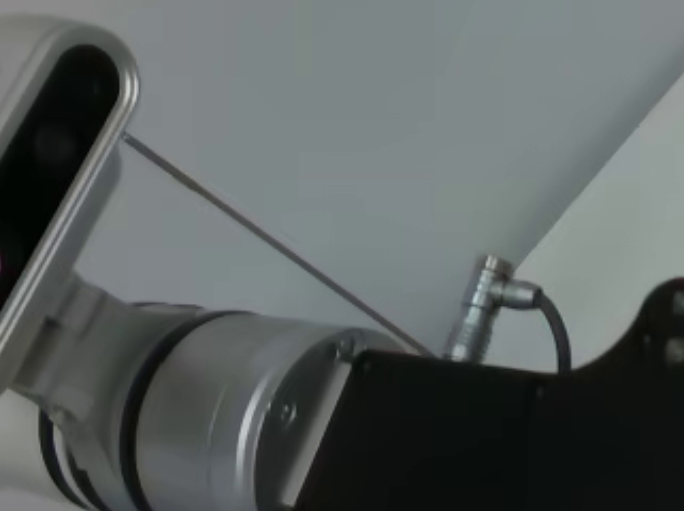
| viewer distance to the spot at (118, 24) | 0.65 metres. |
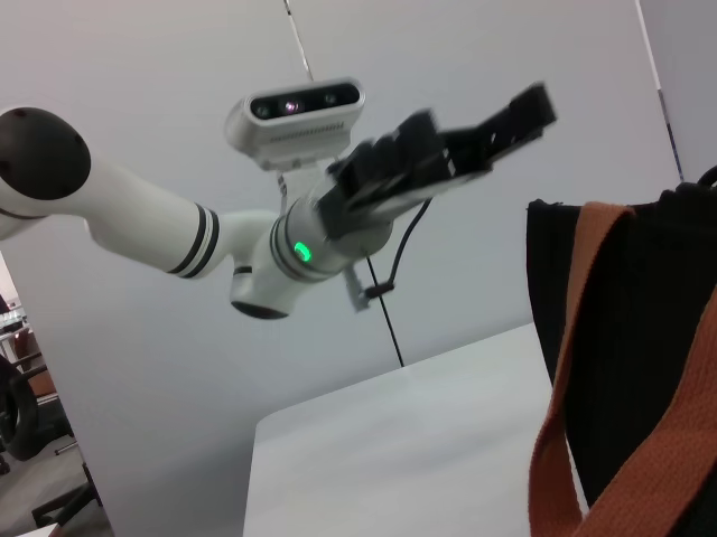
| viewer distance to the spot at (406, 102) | 0.83 metres. |
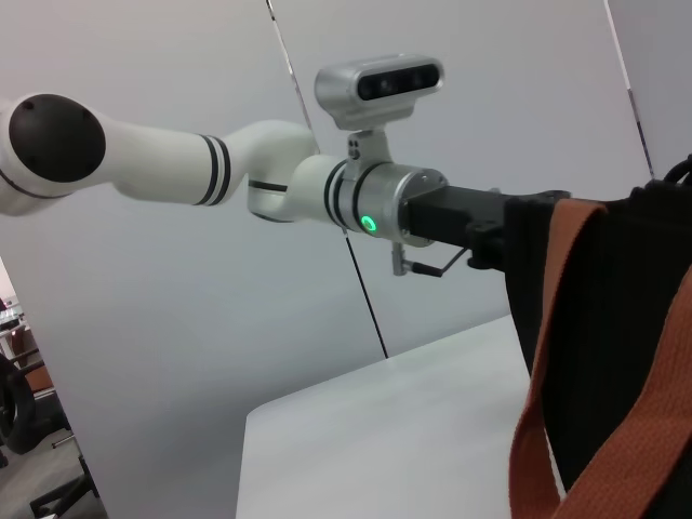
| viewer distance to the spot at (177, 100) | 0.79 metres. |
